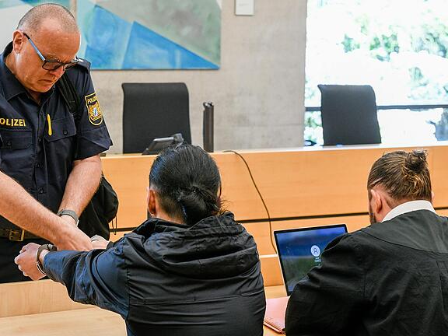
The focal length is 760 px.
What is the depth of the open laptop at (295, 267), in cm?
254.3
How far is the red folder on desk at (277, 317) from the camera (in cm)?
229.7
